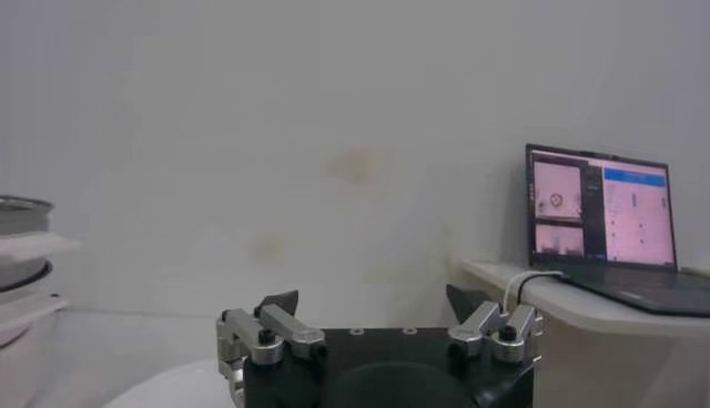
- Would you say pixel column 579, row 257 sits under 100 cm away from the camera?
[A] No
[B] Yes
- B
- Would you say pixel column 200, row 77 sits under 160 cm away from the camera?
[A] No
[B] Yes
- B
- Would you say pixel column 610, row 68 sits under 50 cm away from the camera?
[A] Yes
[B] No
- B
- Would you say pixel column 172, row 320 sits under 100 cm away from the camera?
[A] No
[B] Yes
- B
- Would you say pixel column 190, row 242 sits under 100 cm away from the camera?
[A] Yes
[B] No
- A
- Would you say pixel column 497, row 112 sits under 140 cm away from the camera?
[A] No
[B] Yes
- B
